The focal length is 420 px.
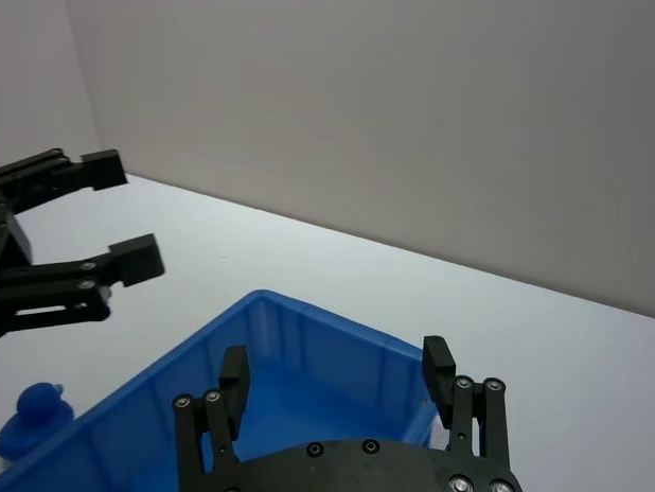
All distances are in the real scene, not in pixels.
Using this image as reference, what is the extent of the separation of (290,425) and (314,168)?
1.198ft

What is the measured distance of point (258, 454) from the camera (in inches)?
11.87

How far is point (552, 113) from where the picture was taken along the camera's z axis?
0.407m

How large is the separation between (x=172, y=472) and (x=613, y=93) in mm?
478

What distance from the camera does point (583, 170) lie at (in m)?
0.413

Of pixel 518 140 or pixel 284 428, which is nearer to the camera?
pixel 284 428

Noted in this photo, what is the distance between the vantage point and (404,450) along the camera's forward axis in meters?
0.102

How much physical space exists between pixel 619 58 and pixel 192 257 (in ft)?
1.659

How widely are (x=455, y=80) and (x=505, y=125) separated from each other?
71mm

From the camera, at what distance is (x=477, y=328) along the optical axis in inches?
16.64

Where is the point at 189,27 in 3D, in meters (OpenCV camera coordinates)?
(-0.199, -0.315, 0.593)

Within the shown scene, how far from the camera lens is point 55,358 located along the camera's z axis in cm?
41.0

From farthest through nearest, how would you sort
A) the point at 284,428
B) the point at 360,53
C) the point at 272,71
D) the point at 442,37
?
the point at 272,71 → the point at 360,53 → the point at 442,37 → the point at 284,428

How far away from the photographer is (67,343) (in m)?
0.429

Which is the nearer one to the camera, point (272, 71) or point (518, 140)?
point (518, 140)

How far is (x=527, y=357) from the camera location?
385mm

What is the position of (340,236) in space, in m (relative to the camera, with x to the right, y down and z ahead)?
(0.018, -0.013, 0.586)

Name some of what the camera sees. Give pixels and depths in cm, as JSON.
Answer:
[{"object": "box wall", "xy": [305, 343], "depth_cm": 34.5}]
